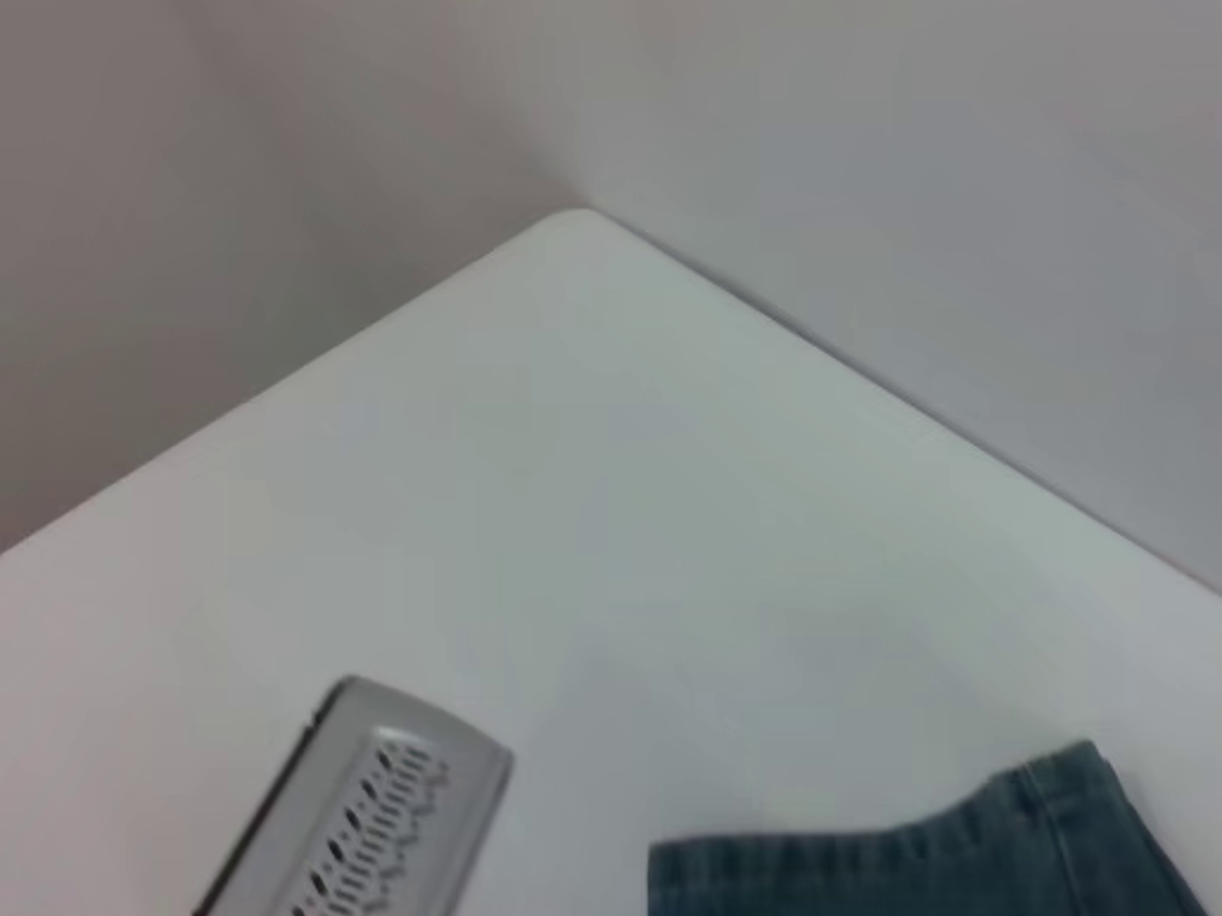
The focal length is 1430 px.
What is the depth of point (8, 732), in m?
0.69
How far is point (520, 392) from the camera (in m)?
0.77
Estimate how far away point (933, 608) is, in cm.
59.1
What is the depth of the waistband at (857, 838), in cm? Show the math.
Actual size ≈ 17.4 cm
Opposite edges: (650, 889), (1113, 777)
Apparent size = √((1113 - 650)² + (889 - 777)²) = 476 px
Distance from the camera = focal length · actual size / apparent size = 1430 · 17.4 / 476 = 52.3 cm
